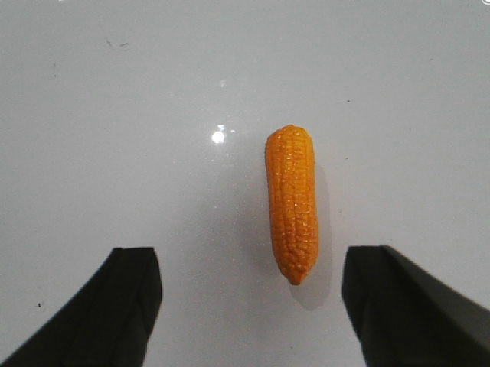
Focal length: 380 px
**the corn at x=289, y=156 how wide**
Approx. 37 millimeters

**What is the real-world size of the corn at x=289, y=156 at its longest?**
Approx. 134 millimeters

